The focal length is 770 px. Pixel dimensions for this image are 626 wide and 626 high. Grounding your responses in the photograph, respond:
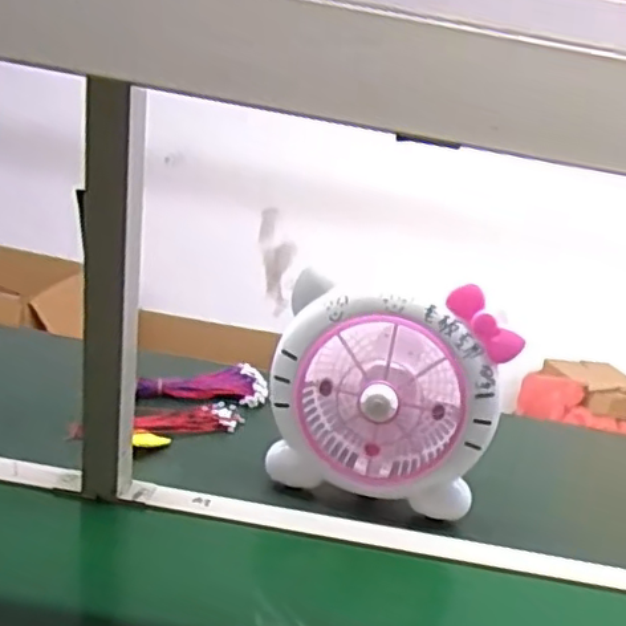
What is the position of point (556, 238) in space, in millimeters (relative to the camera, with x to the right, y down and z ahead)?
(788, -240, 2469)

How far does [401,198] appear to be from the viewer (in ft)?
7.792

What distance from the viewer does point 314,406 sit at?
0.926 m

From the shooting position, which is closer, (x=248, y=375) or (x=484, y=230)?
(x=248, y=375)

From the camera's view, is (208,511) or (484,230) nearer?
(208,511)

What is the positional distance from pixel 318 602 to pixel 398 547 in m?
0.147

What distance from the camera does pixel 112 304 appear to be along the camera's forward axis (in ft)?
2.443

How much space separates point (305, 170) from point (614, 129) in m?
2.054

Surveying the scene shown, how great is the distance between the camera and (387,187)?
2356mm

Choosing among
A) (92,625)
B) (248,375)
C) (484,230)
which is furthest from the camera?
(484,230)

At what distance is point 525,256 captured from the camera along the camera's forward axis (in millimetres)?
2482

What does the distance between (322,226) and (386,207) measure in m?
0.202

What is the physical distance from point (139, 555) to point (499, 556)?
1.352ft

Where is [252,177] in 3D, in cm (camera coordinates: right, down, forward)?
(-16.3, -37.3, 224.2)

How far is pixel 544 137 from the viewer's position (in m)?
0.278

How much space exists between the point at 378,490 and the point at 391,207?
1.605 meters

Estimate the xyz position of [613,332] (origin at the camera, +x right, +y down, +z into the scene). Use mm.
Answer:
(999, 64, 2491)

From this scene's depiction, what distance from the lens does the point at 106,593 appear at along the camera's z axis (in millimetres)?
870

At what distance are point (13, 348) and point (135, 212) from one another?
94.2 centimetres

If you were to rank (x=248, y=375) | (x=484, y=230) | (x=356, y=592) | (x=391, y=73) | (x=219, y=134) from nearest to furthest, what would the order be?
(x=391, y=73) < (x=356, y=592) < (x=248, y=375) < (x=219, y=134) < (x=484, y=230)

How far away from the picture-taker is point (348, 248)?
240.4 cm

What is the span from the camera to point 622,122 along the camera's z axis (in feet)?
0.885
